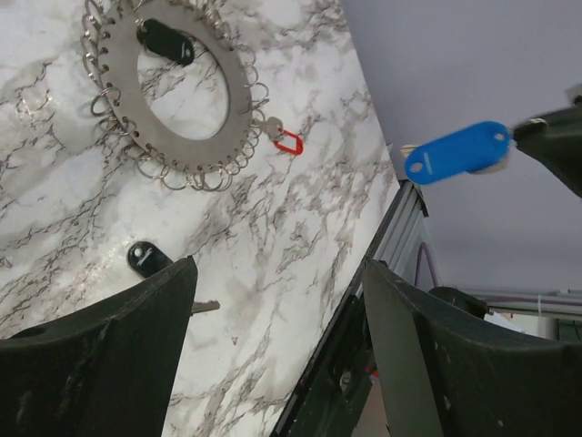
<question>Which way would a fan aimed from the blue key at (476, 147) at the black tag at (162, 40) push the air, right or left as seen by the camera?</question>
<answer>Left</answer>
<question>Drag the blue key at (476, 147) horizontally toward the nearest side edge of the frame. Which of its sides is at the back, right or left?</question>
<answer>Left</answer>
